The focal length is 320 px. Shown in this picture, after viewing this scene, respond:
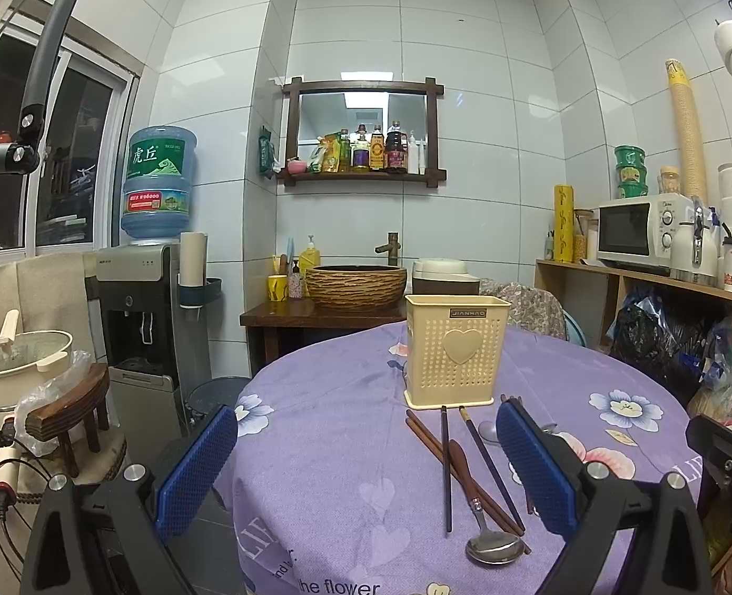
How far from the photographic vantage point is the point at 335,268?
133.5 centimetres

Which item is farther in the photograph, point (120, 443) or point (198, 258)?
point (198, 258)

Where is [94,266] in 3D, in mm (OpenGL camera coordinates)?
(-919, 118, -805)

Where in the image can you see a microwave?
(640, 231)

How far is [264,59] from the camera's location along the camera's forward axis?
103.3 centimetres

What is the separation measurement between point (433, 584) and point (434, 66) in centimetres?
186.4

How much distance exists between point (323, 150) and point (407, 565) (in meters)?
1.465

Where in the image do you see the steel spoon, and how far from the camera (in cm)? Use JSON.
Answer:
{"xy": [487, 532], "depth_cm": 20.7}

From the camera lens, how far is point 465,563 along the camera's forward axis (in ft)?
0.582

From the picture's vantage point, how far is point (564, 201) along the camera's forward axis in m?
1.229

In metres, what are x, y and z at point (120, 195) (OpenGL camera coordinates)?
(-0.927, 0.398, -0.922)

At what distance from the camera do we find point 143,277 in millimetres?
819

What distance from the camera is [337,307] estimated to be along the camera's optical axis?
1.126 m

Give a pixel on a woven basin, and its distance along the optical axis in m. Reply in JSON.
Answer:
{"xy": [356, 287], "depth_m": 1.080}

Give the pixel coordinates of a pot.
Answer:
[24, 374]

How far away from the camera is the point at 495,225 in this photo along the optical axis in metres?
1.465

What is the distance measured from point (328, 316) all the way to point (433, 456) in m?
0.784

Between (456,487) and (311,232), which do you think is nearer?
(456,487)

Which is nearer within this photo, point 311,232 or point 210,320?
point 210,320

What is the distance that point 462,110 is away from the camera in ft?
4.519

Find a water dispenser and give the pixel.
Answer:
[148, 295]

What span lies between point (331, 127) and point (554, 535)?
163.8cm
